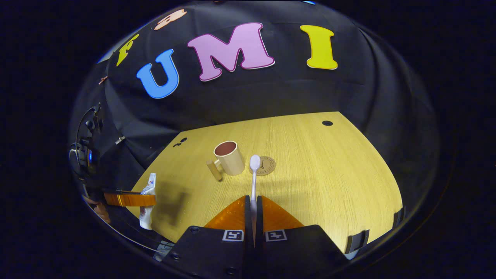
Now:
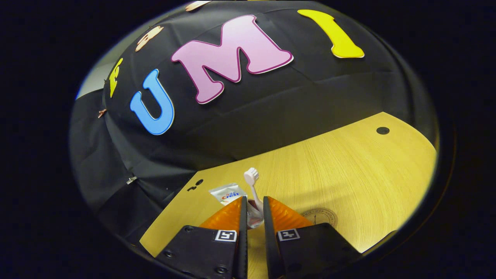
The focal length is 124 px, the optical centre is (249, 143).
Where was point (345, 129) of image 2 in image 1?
[299, 116]
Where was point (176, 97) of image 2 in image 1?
[183, 72]
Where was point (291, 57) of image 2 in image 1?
[273, 62]
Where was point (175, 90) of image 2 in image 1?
[184, 67]
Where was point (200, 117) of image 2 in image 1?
[197, 89]
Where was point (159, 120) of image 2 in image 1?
[163, 87]
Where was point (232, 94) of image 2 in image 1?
[226, 78]
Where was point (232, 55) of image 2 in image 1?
[234, 53]
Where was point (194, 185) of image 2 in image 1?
[179, 142]
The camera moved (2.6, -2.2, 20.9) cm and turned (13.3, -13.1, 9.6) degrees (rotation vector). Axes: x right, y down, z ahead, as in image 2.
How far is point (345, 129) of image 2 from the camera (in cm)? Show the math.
Match in image 1: (299, 116)
Lens distortion: too large to triangulate
Depth ≈ 37.0 cm
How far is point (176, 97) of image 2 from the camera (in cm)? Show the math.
Match in image 1: (183, 72)
Lens distortion: too large to triangulate
Depth ≈ 39.7 cm
